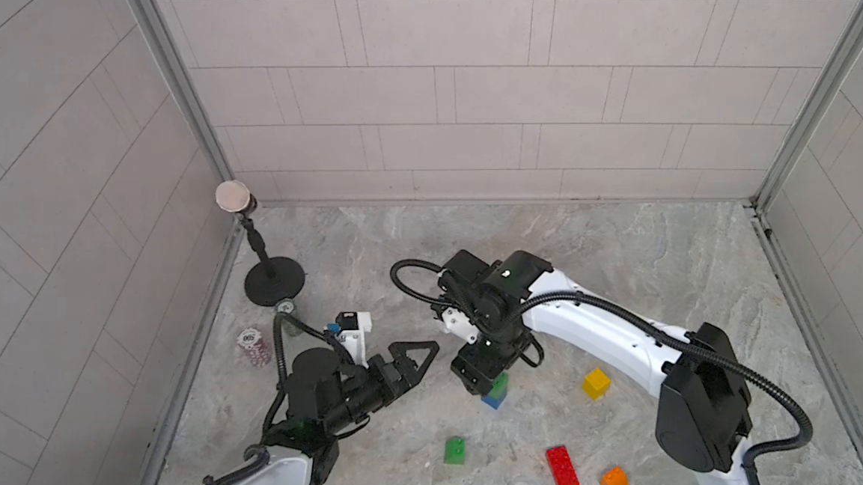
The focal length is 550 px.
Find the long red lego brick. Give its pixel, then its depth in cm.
(560, 460), 84.2 cm
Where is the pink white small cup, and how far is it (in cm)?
(260, 355), 93.4 cm
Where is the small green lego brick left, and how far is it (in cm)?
(454, 451), 84.6 cm
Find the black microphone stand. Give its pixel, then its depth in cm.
(278, 281), 106.0 cm
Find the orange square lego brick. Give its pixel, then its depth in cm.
(616, 482), 82.2 cm
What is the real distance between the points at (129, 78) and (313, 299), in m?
0.466
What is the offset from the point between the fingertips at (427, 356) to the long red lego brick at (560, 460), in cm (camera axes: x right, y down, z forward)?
20.1, 16.1, 0.9
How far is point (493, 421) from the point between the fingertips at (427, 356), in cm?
16.9
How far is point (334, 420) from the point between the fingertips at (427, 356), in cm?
17.8
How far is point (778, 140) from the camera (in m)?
1.123
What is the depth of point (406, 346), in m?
0.758
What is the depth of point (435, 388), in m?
0.937
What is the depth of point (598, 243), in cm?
114.4
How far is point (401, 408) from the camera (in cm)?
91.1
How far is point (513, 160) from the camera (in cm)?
116.4
